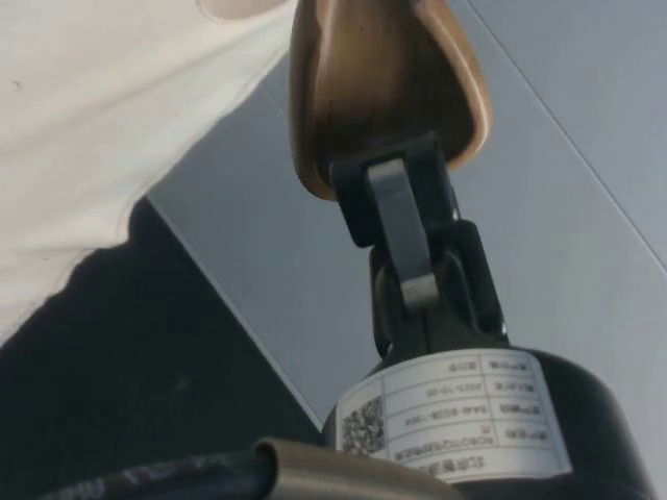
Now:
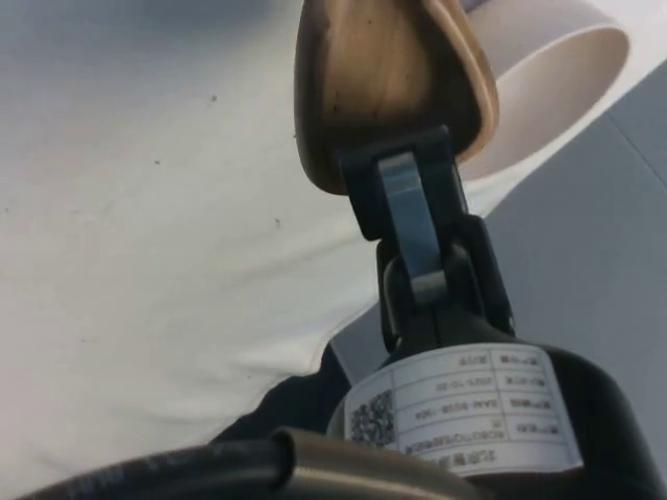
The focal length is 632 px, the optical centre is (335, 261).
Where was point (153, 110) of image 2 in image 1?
out of view
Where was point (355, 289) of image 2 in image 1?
[150, 148]
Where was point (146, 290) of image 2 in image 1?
out of view
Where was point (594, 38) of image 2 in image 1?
out of view
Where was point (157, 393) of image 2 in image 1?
out of view
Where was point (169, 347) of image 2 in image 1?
out of view
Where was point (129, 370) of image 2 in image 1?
out of view
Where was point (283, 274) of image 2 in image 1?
[50, 145]
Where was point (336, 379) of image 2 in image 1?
[160, 233]
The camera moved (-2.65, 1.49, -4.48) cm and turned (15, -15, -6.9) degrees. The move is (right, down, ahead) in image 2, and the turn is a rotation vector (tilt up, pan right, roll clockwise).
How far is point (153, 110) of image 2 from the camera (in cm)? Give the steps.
In image 1: out of view, so can't triangulate
Estimated depth ≈ 28.7 cm
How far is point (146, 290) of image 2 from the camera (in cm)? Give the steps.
In image 1: out of view, so can't triangulate
Estimated depth ≈ 42.8 cm
